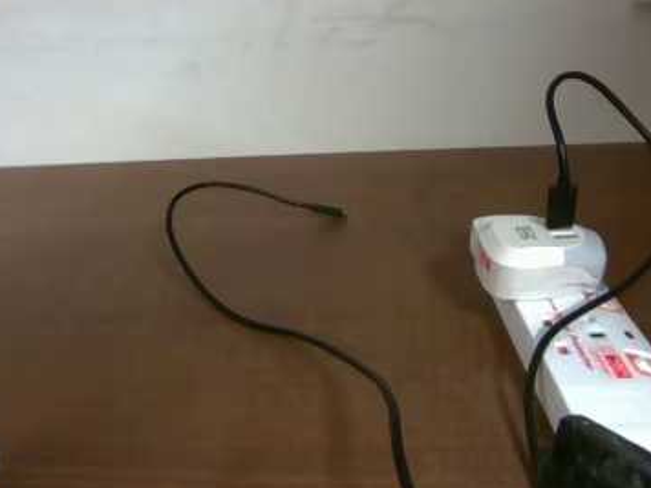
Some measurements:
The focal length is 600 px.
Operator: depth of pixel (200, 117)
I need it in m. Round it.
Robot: 0.60 m
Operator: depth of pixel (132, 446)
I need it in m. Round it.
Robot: 0.30 m
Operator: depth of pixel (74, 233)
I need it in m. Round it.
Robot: 0.49 m
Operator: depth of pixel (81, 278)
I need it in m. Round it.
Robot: 0.43 m
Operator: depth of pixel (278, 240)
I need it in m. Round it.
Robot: 0.48 m
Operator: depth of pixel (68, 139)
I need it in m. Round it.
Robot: 0.60 m
